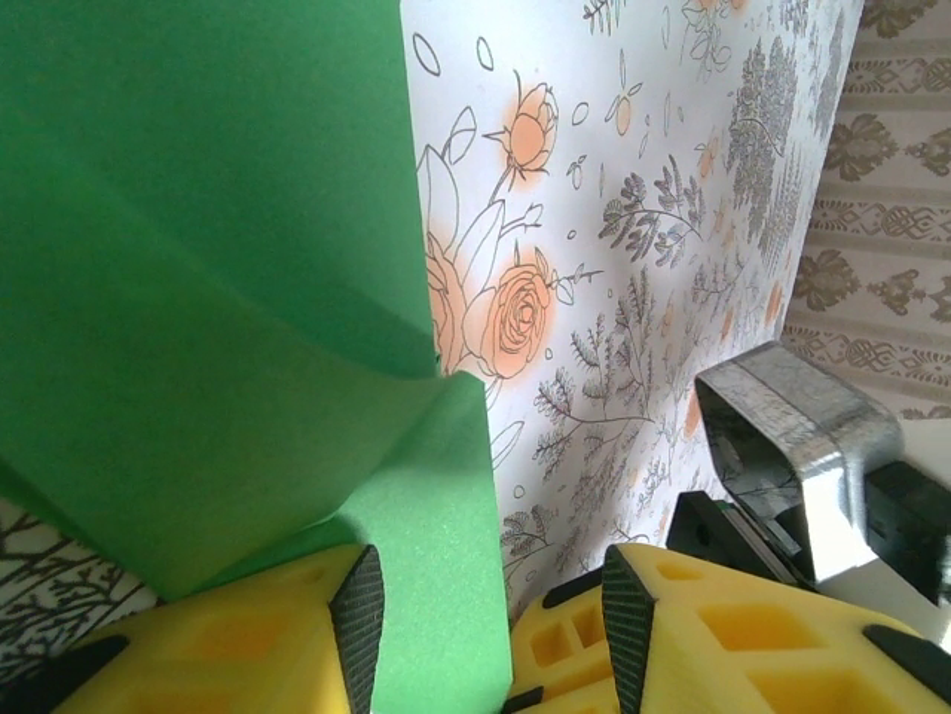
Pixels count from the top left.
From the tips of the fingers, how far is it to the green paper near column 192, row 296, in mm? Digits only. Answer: 62
